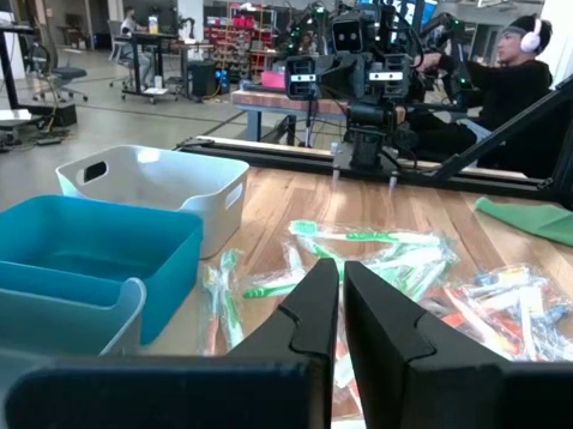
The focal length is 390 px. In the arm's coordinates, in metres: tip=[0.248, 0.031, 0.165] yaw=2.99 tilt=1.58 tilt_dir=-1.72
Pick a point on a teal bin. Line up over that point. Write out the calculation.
Teal bin: at (60, 245)
Going straight down, the gripper lands: below the picture
Gap right in the picture ≈ -0.273 m
Gap up in the picture ≈ 0.296 m
Picture right, in the arm's axes = (cos(yaw), sin(yaw)) = (cos(2.99), sin(2.99)) = (-0.989, 0.151)
Picture up, in the arm's axes = (-sin(yaw), cos(yaw)) = (-0.151, -0.989)
Move = gap right * picture right + gap up * picture up = -0.273 * (-0.989, 0.151) + 0.296 * (-0.151, -0.989) = (0.225, -0.334) m
Target = tip + move = (0.248, 0.031) + (0.225, -0.334) = (0.473, -0.303) m
Length of the move = sqrt(0.225^2 + (-0.334)^2) = 0.403 m
Lined up before the move (within 0.02 m)? 0.403 >= 0.02, so no
